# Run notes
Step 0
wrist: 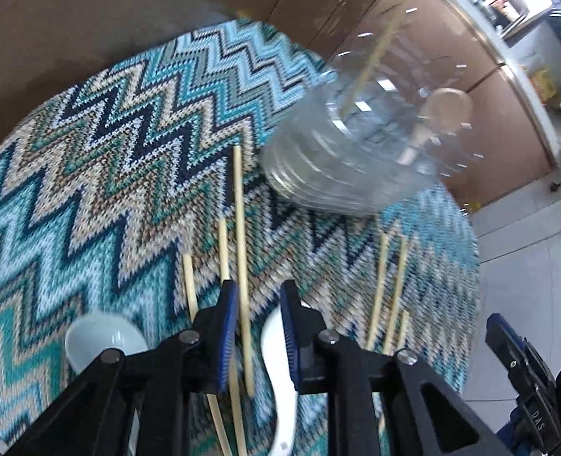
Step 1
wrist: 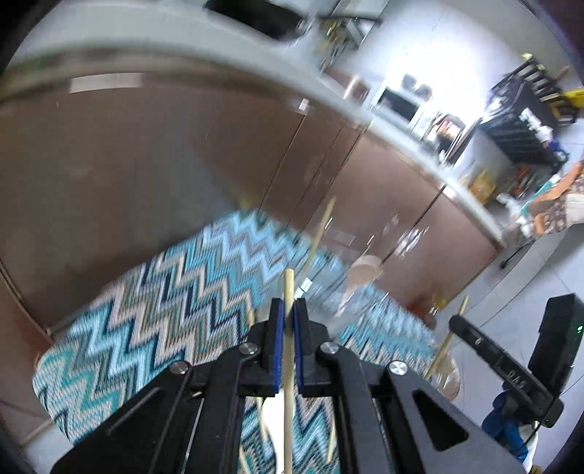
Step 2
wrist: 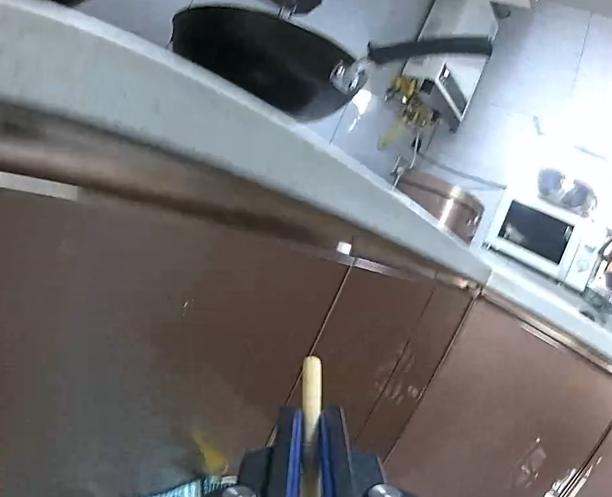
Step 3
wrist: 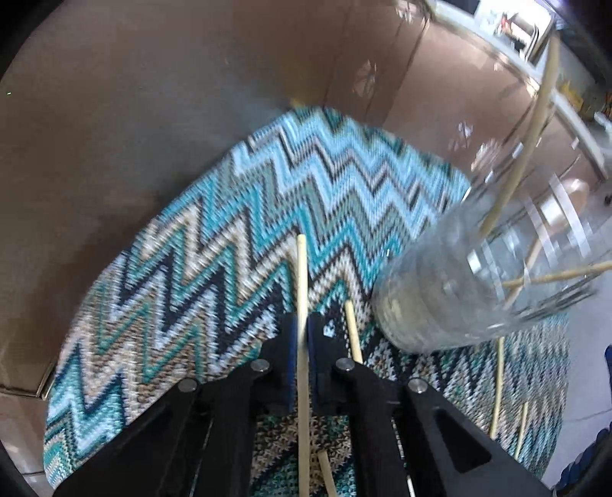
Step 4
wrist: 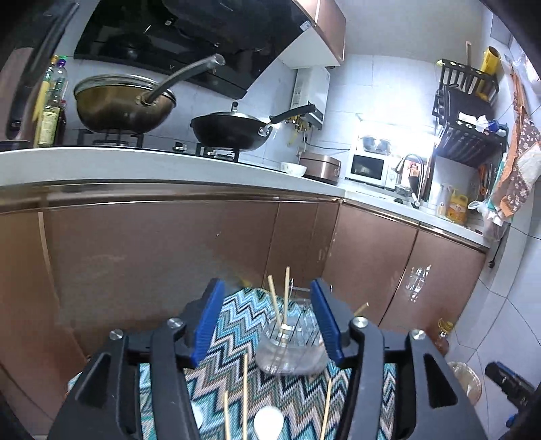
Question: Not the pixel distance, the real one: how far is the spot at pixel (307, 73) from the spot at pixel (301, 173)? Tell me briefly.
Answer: About 31.1 inches.

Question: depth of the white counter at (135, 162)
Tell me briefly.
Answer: The camera is 9.9 inches from the white counter at (135, 162).

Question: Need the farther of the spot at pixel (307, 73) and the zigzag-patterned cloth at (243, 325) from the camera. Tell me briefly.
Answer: Farther: the spot at pixel (307, 73)

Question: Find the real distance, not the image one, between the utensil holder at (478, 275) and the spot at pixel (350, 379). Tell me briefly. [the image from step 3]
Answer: Roughly 2.5 inches in a straight line.

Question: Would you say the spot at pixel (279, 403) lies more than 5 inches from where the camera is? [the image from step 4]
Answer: yep

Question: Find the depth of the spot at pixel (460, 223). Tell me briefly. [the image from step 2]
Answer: Maybe 49.4 inches.

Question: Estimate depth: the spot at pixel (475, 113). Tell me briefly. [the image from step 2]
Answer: It's about 58.4 inches away.

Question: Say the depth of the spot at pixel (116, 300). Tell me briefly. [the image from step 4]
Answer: The camera is 11.1 inches from the spot at pixel (116, 300).

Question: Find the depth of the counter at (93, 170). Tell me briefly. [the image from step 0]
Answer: Estimated at 5.8 inches.

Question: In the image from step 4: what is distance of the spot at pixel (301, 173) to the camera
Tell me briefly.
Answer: 53.0 inches or so.

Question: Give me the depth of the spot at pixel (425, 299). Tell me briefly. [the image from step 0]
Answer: Roughly 10.8 inches from the viewpoint.

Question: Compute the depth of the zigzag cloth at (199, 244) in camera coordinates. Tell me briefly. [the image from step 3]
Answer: Around 6.4 inches.

